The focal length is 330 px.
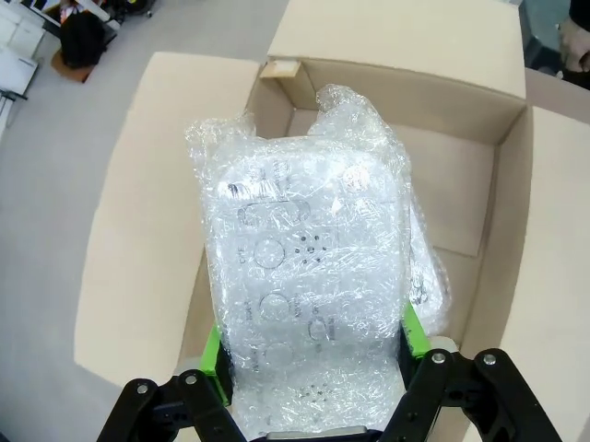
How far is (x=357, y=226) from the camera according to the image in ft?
0.375

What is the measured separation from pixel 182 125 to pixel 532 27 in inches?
43.97

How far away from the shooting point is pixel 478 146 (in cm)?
31.9

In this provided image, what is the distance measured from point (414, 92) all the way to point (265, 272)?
0.808 feet

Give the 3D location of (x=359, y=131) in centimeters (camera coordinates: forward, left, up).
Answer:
(12.3, -2.6, 3.6)

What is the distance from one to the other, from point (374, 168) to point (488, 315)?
0.215 metres

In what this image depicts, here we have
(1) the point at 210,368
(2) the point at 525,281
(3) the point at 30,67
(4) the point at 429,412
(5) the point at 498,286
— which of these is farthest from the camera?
(3) the point at 30,67

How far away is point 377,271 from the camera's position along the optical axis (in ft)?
0.384

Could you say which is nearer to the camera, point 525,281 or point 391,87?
point 525,281

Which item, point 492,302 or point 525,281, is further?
point 492,302

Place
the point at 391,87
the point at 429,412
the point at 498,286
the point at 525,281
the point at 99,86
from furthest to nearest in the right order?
the point at 99,86 → the point at 391,87 → the point at 498,286 → the point at 525,281 → the point at 429,412

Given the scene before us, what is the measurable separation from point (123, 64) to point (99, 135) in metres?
0.490

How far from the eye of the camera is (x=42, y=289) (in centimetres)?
169.8

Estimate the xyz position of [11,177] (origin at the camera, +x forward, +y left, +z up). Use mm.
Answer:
(1995, 2302, 383)

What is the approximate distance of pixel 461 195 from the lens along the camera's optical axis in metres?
0.321

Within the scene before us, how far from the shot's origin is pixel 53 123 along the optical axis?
6.133 ft

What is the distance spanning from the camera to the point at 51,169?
1.796 meters

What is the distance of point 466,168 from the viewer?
0.322 meters

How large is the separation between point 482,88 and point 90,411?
2227mm

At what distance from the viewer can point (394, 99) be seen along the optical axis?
302 millimetres

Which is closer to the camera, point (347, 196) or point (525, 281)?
point (347, 196)

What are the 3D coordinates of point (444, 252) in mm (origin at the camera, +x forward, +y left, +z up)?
(319, -156, -30)

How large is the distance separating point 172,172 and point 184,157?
1.7 cm
